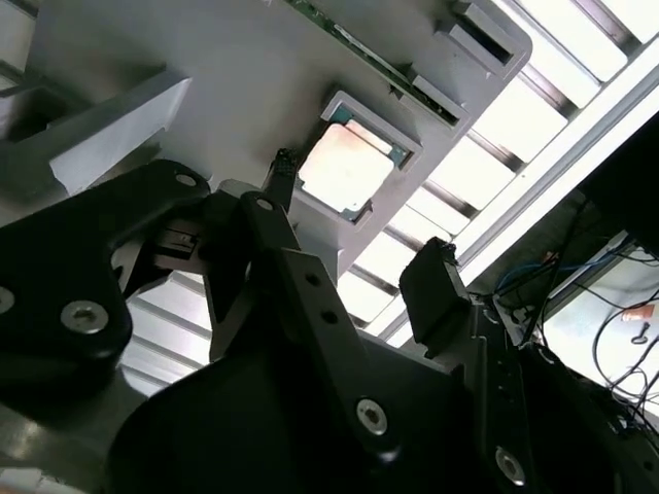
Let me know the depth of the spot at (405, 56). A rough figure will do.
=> It's roughly 21 cm from the lens.
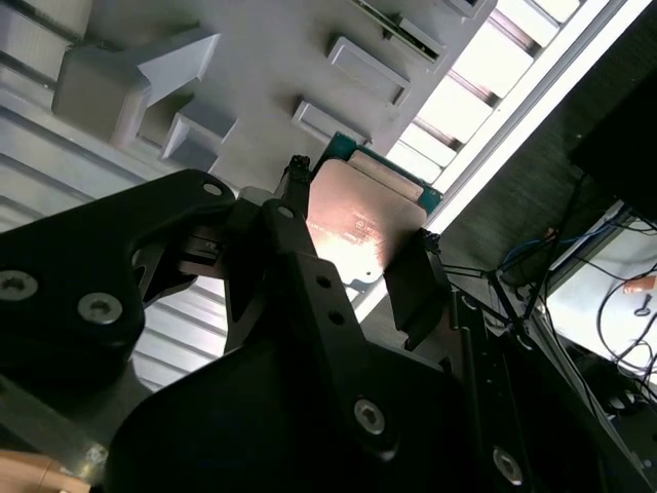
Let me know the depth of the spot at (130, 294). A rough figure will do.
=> It's roughly 7 cm from the lens.
